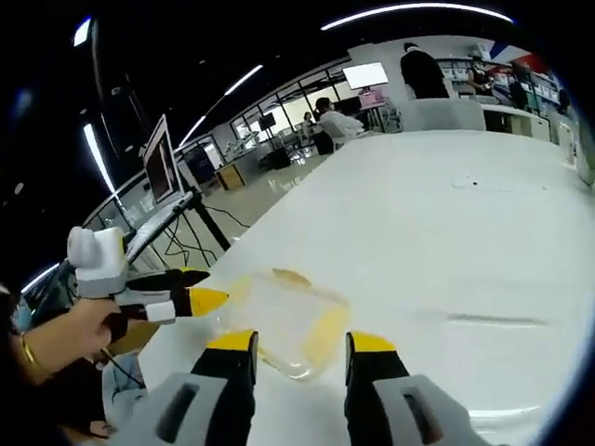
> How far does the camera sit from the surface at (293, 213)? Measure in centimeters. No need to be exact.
44cm from the camera.
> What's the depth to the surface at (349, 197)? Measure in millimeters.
401mm from the camera.
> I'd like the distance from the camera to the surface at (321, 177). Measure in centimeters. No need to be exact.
About 59cm.
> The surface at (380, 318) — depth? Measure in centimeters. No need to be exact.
17cm from the camera.
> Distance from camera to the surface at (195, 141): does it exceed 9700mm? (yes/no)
no
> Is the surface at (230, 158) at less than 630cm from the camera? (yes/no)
yes
